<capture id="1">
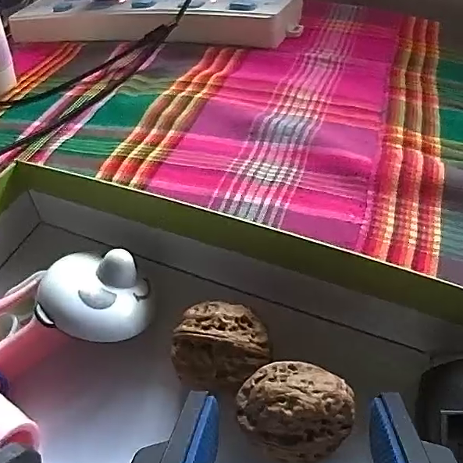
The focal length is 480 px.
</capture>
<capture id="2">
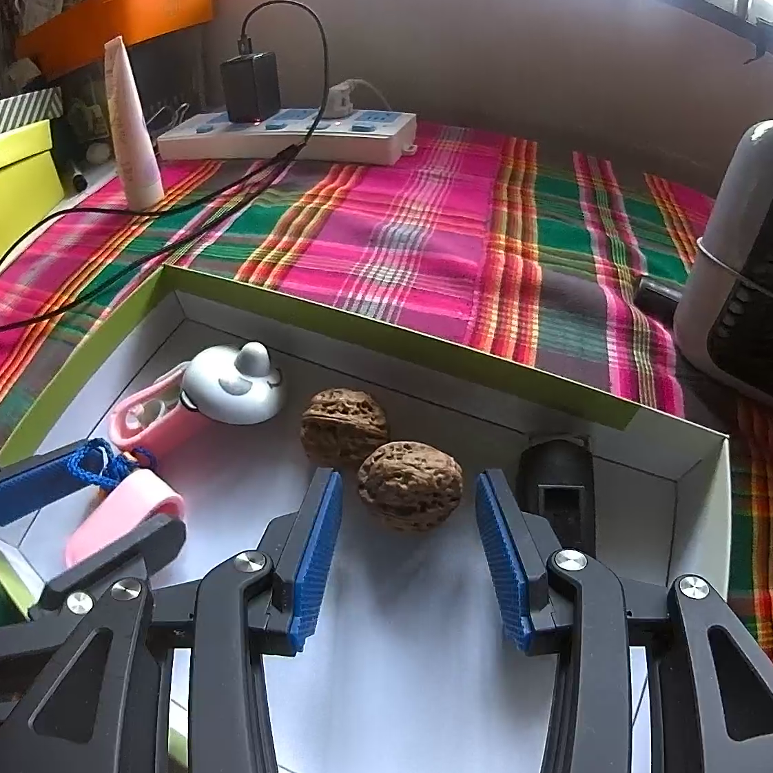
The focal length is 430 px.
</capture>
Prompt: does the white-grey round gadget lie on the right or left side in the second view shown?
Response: left

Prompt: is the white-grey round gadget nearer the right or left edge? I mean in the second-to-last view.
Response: left

